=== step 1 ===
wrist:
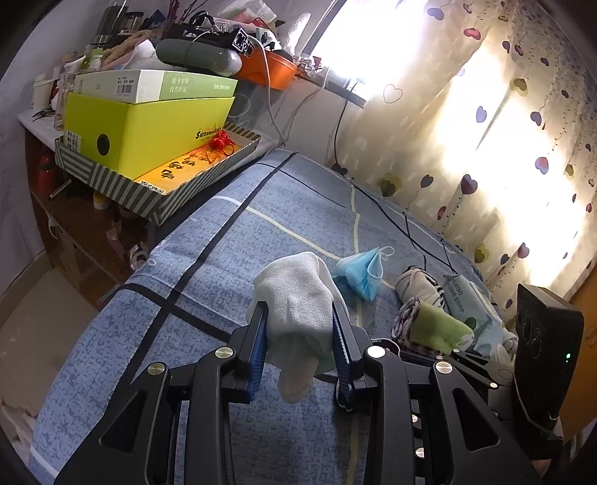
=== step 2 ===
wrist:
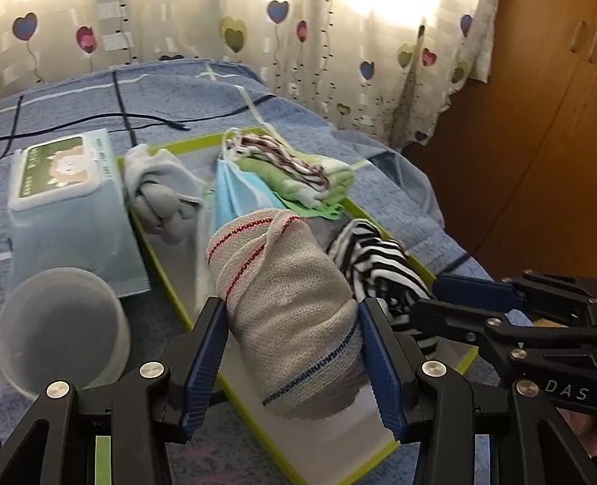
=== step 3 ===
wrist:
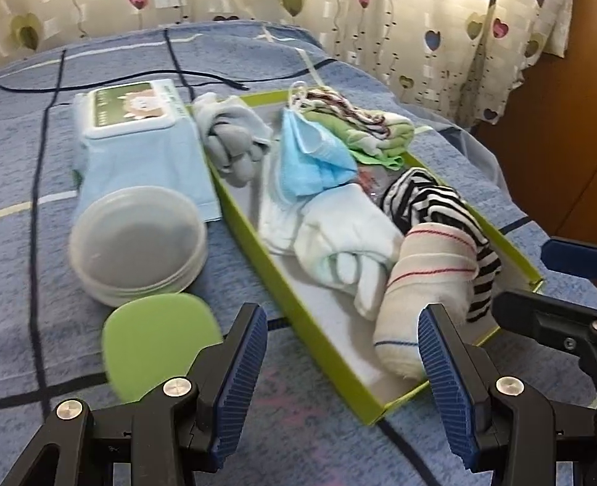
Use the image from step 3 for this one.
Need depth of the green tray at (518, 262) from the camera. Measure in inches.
9.1

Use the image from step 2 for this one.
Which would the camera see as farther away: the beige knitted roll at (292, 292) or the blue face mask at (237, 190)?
blue face mask

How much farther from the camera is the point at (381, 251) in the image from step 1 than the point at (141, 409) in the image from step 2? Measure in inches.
11.4

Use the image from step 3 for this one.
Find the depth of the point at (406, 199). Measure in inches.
9.7

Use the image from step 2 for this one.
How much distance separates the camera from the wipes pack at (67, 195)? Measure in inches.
6.1

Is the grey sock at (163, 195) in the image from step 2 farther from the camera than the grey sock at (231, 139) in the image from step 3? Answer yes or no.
No.

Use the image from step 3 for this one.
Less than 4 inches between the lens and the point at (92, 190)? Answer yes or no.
No.

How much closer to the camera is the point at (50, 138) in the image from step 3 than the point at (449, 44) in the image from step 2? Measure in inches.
14.3

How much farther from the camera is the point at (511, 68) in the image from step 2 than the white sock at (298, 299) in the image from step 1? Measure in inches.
21.8

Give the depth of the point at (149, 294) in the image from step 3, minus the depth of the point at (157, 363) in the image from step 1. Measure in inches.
3.4

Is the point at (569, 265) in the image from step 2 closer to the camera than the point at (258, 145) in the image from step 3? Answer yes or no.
No.

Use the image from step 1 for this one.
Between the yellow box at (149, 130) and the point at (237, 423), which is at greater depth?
yellow box at (149, 130)

